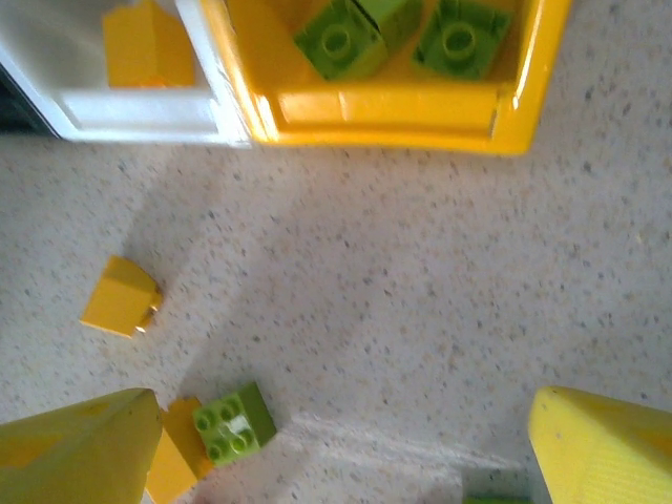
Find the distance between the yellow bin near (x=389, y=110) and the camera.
Depth: 16.4 centimeters.
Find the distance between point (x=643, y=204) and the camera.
Depth: 17.1 centimeters.
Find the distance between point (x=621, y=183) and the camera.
Depth: 17.4 centimeters.
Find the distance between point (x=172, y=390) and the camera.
Depth: 24.4 centimeters.
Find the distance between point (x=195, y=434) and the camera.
Depth: 21.7 centimeters.
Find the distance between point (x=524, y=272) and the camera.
Depth: 18.6 centimeters.
